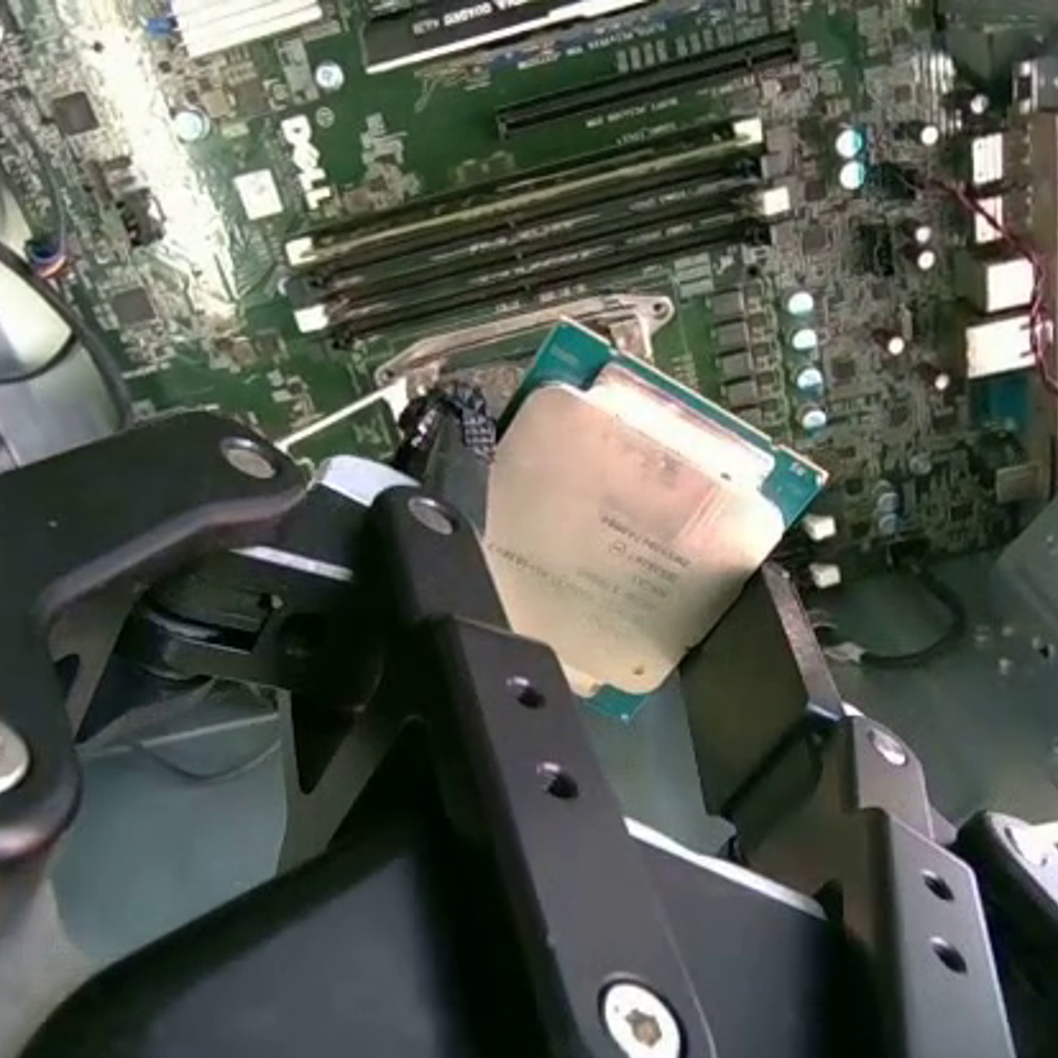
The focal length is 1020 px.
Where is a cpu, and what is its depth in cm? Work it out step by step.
Location: (624, 550)
Edge pixels: (496, 452), (735, 595)
Size in pixels = √((735 − 496)² + (595 − 452)²) = 279 px
Actual size ≈ 4.3 cm
Depth = focal length × actual size ÷ size in pixels = 1020 × 4.3 ÷ 279 = 15.7 cm
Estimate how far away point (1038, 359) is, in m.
0.317
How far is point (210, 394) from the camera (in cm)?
35.2
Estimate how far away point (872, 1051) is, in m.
0.077
